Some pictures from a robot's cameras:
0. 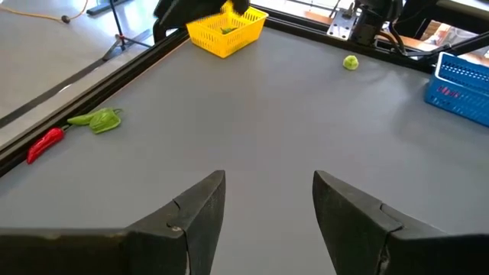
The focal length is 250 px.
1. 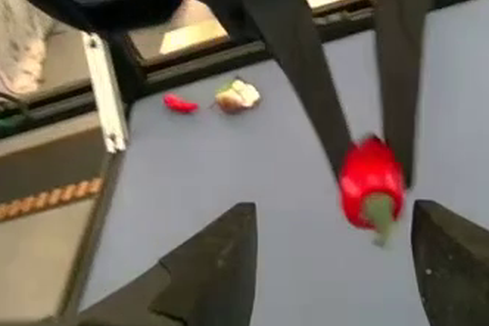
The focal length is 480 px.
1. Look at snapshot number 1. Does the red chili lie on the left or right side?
right
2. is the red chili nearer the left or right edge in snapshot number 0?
left
